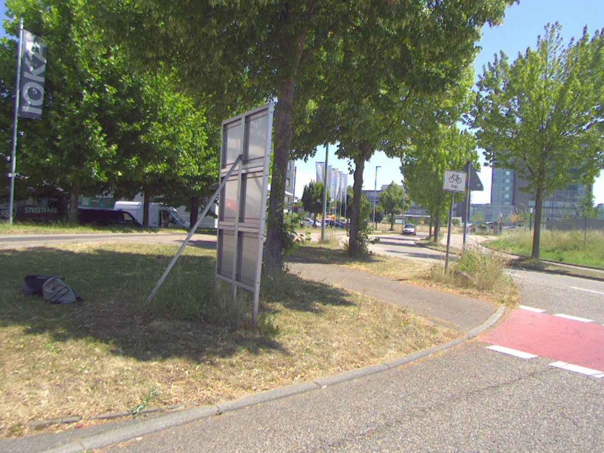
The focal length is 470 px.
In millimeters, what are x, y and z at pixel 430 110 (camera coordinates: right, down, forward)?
(4190, -3678, 15863)

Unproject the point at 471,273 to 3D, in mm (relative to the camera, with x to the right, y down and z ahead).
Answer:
(3460, 933, 10090)

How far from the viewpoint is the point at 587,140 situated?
62.6ft

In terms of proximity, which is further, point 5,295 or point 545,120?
point 545,120

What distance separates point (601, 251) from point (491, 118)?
1514 centimetres

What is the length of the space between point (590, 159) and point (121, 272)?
20.2 metres

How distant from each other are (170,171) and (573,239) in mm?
29622

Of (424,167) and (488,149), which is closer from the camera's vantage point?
(488,149)

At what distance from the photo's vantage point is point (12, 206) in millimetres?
15240

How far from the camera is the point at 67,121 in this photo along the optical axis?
1561 cm

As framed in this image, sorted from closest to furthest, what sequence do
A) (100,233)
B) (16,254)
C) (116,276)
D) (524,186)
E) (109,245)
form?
(116,276), (16,254), (109,245), (100,233), (524,186)

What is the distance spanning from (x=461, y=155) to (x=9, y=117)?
2702 centimetres

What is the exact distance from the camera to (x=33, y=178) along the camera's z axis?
18.1 m

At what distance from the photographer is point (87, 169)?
15.5 meters

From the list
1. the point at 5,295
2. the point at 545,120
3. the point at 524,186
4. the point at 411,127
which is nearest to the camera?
the point at 5,295

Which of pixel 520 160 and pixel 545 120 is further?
pixel 520 160

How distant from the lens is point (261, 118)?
18.6 feet

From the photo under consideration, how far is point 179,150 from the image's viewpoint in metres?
19.3

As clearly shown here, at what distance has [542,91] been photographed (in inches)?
745

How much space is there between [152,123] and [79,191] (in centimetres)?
553

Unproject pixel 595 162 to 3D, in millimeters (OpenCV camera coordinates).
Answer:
(11190, -2366, 19055)

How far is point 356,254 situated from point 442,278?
4.50 meters

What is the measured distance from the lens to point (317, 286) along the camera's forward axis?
833 centimetres
